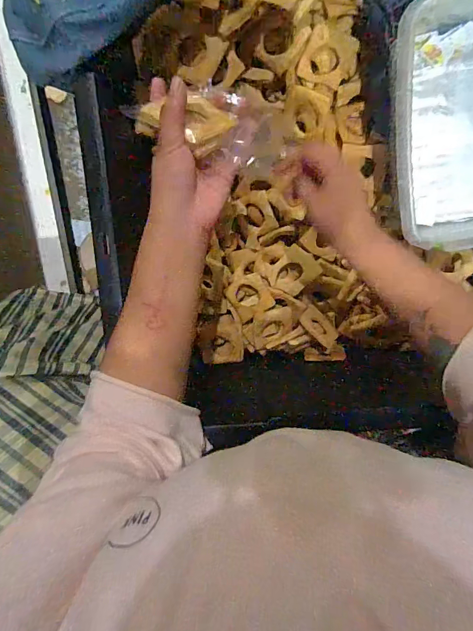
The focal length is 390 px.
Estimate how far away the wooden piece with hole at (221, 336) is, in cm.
56.0
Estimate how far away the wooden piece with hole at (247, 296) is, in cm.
53.7
